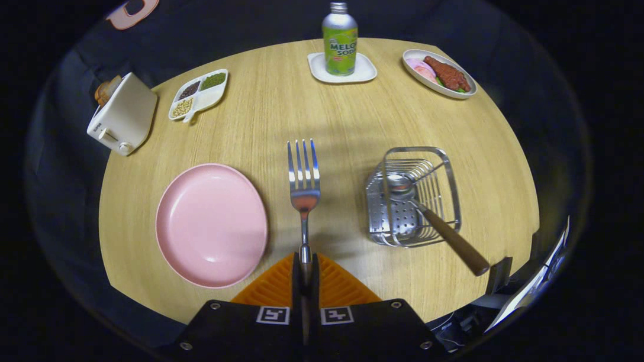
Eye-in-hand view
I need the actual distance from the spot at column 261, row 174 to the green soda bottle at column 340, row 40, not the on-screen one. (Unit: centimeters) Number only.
30

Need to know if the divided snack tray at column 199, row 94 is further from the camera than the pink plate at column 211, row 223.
Yes

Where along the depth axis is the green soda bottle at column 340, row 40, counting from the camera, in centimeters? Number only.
25

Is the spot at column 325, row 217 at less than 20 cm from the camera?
No

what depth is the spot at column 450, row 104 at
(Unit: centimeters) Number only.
31

